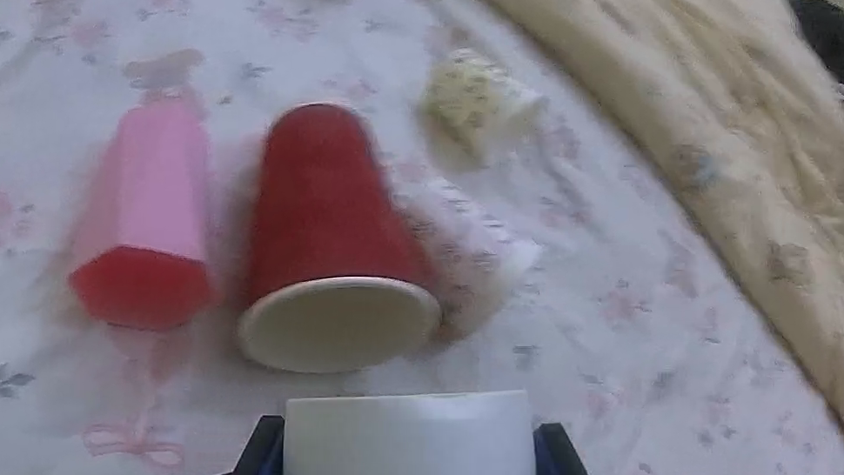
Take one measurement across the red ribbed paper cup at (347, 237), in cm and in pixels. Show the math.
Physical size ≈ 12.8 cm
Endpoints: (335, 373), (359, 121)
Apparent size = √((359 − 335)² + (373 − 121)²) = 253 px
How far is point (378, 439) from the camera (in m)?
0.09
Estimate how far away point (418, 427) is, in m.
0.09
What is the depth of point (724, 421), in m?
0.38
